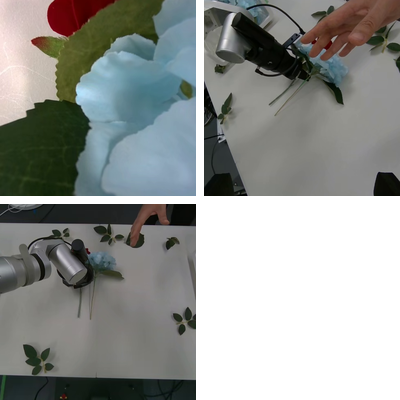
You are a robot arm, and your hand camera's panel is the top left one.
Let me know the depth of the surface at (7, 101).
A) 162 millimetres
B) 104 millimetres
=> B
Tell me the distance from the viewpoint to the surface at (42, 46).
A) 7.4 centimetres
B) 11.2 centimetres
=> A
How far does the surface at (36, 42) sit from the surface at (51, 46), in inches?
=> 0.3 inches.
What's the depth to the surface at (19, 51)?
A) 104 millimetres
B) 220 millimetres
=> A
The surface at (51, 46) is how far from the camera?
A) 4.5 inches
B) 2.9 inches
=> B
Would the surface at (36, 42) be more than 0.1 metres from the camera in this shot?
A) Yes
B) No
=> B
